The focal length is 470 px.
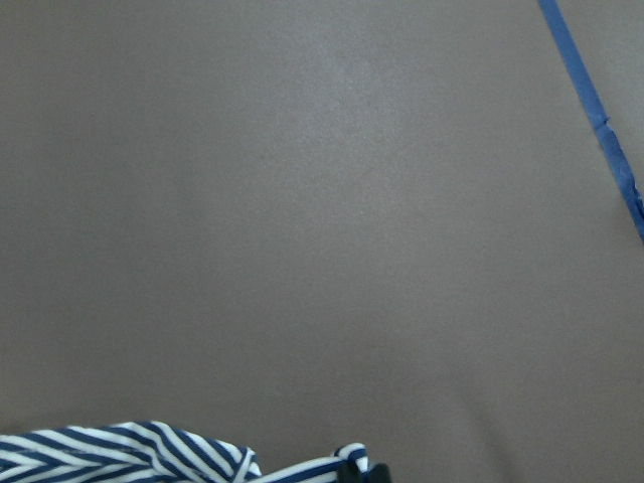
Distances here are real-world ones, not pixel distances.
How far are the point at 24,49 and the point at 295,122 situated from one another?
15.4 cm

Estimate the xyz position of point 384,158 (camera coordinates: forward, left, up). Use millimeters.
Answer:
(238, -32, 42)

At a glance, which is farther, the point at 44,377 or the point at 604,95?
the point at 604,95

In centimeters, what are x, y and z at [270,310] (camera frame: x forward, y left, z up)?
(21.9, 2.5, -3.3)

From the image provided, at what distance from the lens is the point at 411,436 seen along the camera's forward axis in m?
0.205

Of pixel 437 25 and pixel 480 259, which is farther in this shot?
pixel 437 25

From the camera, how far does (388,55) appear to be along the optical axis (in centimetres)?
25.3

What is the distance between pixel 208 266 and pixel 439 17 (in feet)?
0.608

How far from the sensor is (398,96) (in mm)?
247

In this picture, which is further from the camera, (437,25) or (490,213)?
(437,25)

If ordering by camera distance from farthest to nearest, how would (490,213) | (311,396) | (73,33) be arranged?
(73,33) > (490,213) > (311,396)

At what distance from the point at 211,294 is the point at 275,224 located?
0.148ft

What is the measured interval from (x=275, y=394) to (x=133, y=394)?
0.064 meters

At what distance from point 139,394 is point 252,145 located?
0.131 metres

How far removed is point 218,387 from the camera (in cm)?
21.0

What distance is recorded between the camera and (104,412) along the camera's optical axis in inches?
8.14

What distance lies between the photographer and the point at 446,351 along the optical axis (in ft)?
0.704

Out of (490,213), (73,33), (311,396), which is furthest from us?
(73,33)

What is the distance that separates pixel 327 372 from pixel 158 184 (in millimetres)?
124

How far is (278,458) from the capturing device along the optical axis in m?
0.203

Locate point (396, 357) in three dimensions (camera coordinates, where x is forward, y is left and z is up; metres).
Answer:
(0.214, -0.034, -0.054)

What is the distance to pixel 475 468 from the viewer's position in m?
0.202

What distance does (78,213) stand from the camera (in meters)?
0.230
